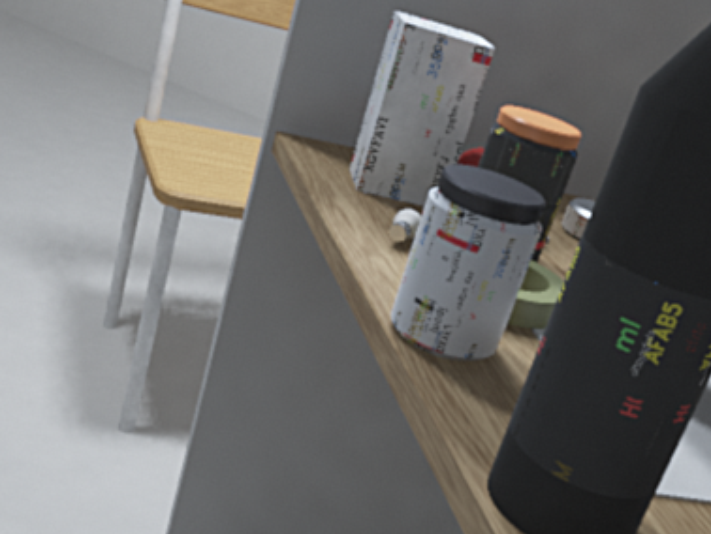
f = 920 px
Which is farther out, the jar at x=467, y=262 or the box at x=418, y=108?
box
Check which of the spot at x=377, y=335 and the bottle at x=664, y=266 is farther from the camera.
spot at x=377, y=335
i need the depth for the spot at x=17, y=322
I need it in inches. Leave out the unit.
75.0
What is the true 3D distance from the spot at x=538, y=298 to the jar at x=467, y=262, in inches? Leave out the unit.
5.7
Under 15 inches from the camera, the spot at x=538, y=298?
no
